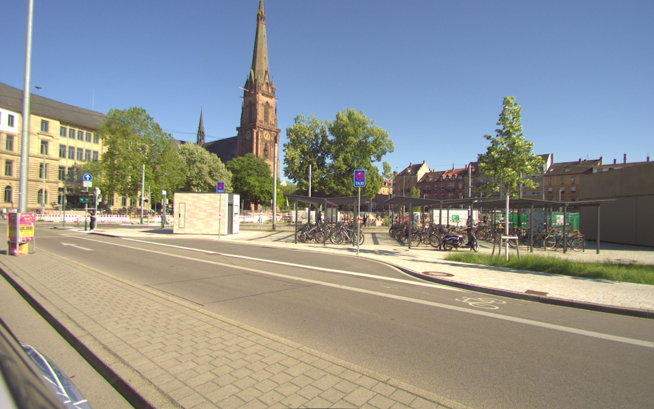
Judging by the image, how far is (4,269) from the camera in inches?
309

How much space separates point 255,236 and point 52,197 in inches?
2554

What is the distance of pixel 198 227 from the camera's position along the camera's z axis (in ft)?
75.6

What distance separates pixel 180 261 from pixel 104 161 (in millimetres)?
63540

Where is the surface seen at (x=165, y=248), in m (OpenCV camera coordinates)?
(-6.79, 1.91, 14.71)

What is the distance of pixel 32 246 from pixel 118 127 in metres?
58.2

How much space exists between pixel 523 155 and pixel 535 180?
925mm

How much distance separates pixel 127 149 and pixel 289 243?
5604 cm

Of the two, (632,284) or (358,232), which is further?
(358,232)

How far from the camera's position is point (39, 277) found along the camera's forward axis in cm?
683

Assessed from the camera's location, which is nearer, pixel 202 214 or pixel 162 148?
pixel 202 214

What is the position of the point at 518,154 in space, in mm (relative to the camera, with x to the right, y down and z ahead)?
(6888, -1641, 11873)

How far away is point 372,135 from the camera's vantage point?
206 ft

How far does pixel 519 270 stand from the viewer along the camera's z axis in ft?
32.5

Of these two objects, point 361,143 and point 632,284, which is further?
point 361,143

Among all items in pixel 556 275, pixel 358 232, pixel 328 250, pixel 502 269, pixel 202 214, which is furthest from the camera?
pixel 202 214

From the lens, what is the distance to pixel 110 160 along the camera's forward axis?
6271cm

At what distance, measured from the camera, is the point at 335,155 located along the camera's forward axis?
6737 cm

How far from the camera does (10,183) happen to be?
6155 centimetres

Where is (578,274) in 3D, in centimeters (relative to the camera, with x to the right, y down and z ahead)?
(712, 192, 944)

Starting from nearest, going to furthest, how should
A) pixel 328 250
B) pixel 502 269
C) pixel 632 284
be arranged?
pixel 632 284 < pixel 502 269 < pixel 328 250

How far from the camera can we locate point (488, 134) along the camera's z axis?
1246 cm

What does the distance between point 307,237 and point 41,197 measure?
58.2m
